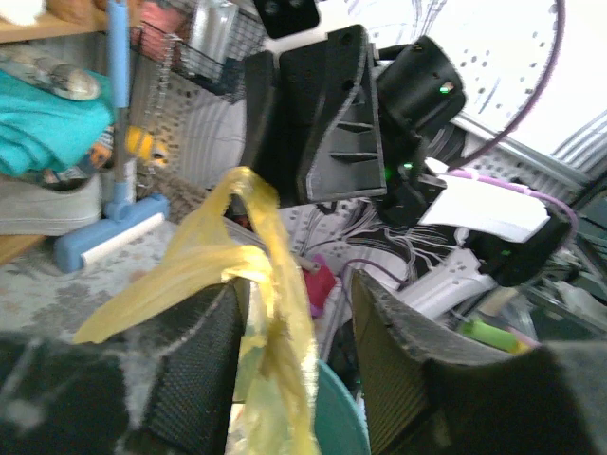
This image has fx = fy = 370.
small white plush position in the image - Not in frame.
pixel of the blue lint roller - (119,228)
